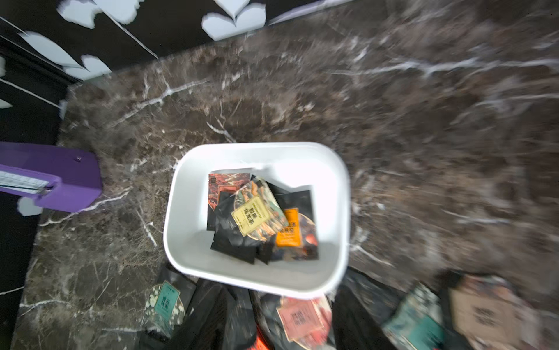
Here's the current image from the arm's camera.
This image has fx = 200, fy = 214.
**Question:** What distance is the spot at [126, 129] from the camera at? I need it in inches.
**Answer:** 17.2

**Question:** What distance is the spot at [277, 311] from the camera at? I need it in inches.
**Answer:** 10.7

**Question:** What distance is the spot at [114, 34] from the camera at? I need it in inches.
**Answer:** 16.5

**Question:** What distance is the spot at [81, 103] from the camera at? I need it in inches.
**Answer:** 19.9

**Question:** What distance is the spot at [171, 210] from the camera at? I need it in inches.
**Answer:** 11.1

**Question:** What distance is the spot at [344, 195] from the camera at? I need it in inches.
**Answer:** 8.4

